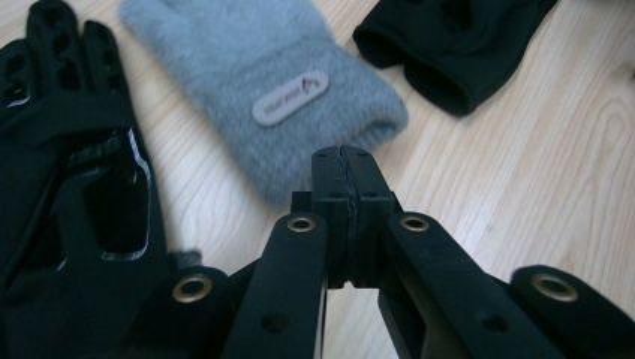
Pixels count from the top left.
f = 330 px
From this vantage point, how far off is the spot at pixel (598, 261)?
Around 15.6 cm
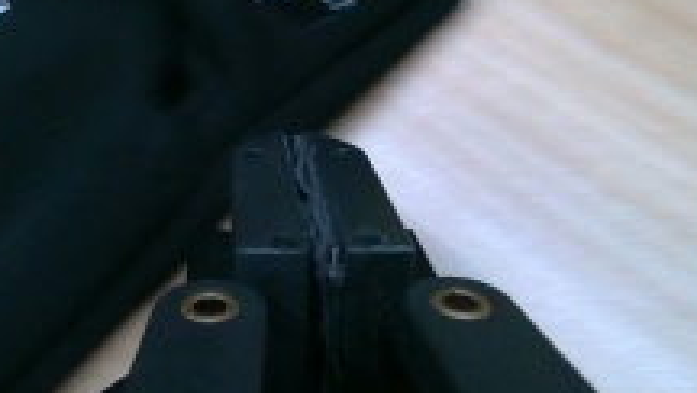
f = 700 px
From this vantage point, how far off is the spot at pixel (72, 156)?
Around 11.1 cm
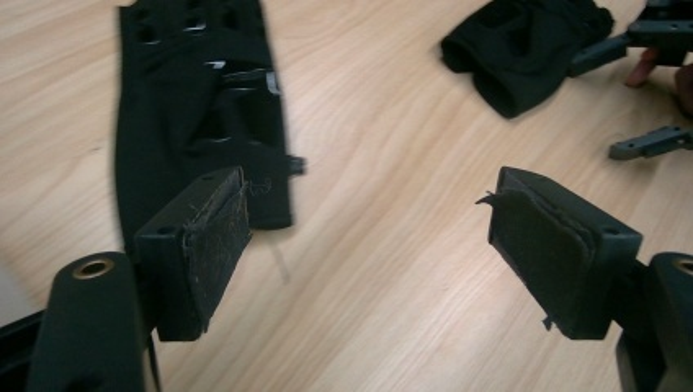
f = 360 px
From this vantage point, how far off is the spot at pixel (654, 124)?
Around 30.1 cm
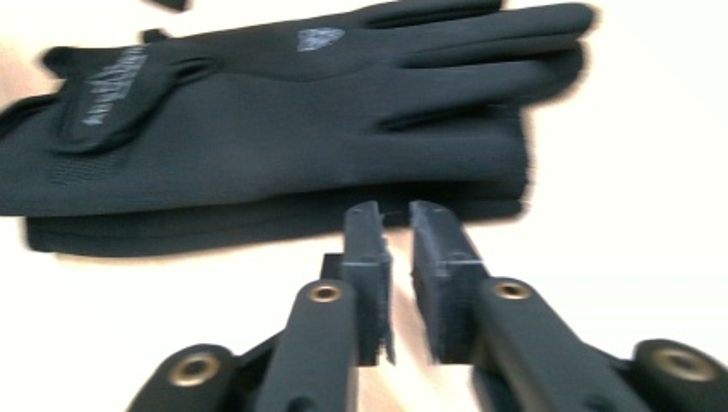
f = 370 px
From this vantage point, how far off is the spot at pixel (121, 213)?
Around 11.9 cm
